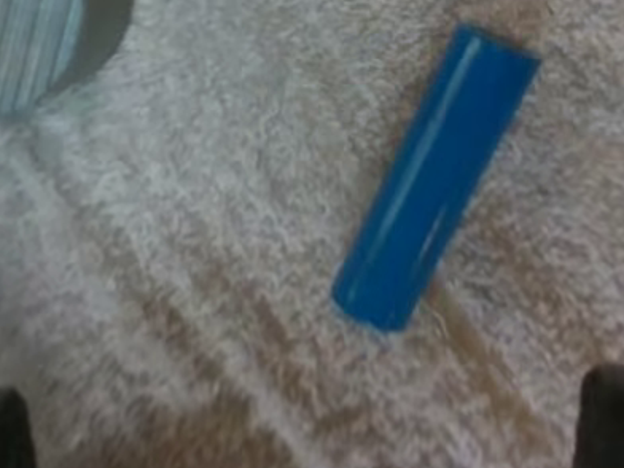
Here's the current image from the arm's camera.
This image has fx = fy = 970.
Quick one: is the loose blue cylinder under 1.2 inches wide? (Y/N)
Y
